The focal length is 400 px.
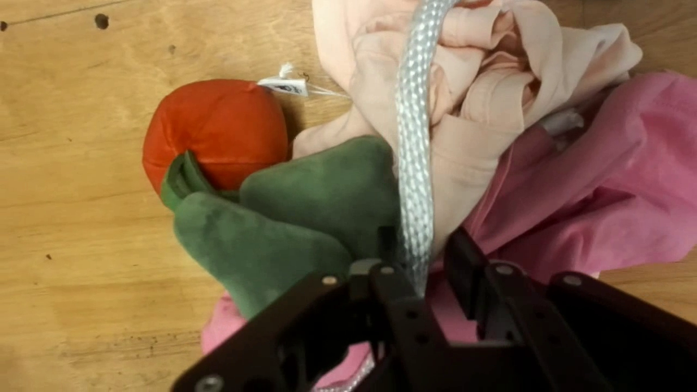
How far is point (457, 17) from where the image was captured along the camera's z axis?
7.26 inches

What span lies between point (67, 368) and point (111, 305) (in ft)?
0.259

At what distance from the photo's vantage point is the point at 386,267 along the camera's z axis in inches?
5.09

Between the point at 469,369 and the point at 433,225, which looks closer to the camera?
the point at 469,369

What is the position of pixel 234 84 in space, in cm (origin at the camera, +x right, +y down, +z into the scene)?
(-6.2, -6.1, 21.3)

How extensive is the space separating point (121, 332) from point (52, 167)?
136 millimetres

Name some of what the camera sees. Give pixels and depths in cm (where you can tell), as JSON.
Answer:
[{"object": "peach cloth", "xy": [492, 100], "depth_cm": 16.8}, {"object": "red-orange plush vegetable", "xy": [222, 122], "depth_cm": 20.2}, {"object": "white braided rope", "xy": [415, 158]}]

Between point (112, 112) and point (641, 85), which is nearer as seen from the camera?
point (641, 85)

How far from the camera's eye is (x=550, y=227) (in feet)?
0.656

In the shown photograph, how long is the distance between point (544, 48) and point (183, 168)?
17.5 centimetres

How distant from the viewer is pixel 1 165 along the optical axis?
291mm

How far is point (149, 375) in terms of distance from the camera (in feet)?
1.063

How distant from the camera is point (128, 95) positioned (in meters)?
0.267

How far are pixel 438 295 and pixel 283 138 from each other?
11.9cm

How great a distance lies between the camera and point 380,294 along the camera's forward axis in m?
0.111

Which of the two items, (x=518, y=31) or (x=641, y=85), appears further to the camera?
(x=518, y=31)

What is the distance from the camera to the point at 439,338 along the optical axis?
89mm

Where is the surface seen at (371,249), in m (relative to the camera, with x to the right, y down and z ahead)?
(0.009, 0.022, 0.171)
